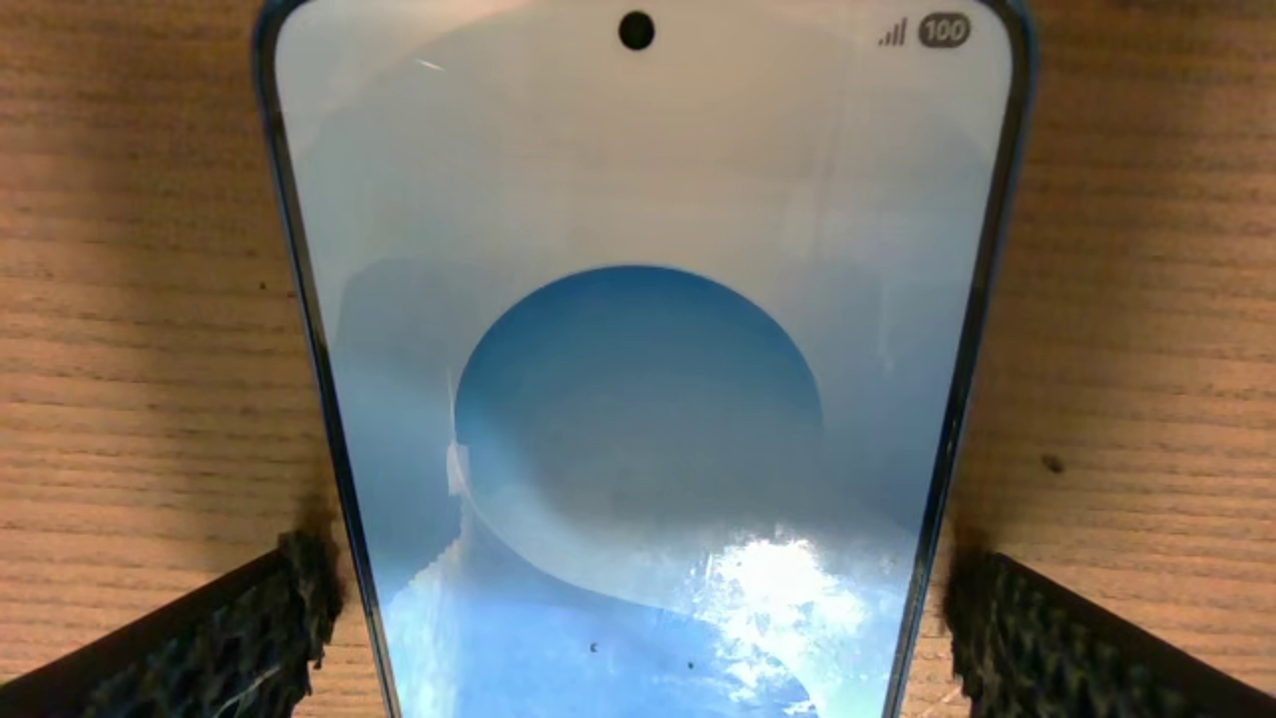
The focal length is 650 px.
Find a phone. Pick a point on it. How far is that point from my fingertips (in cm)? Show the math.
Where the fingertips would meet: pixel (636, 589), depth ≈ 9.5 cm
Phone: pixel (644, 206), depth ≈ 6.6 cm
Ahead = object depth - fingertip depth = 6.6 - 9.5 = -2.9 cm
Right of the fingertips ≈ 0.1 cm
Down from the fingertips ≈ -4.9 cm
Distance = sqrt(ahead^2 + right^2 + down^2) = sqrt((-2.9)^2 + 0.1^2 + (-4.9)^2) = 5.7 cm
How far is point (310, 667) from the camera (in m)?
0.083
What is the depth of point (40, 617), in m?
0.099
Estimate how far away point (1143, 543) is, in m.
0.092
